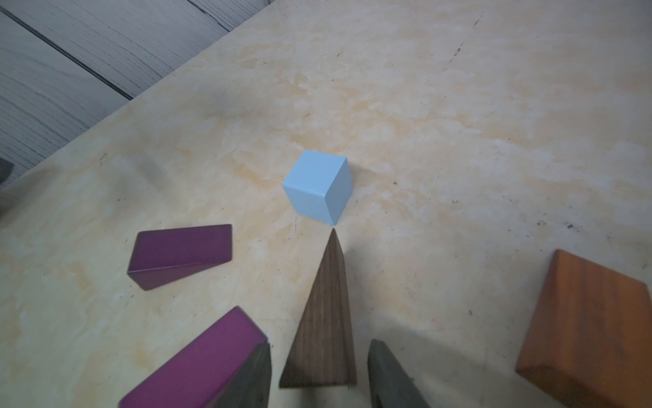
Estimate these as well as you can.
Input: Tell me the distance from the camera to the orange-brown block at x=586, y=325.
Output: 8.0 cm.
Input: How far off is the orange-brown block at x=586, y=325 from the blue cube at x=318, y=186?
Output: 11.6 cm.
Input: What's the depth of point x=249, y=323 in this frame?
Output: 11.7 cm.
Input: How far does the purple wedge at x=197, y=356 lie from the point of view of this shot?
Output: 10.5 cm.
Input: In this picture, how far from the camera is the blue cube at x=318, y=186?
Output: 12.4 cm.
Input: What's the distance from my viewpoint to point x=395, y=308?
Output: 11.1 cm.
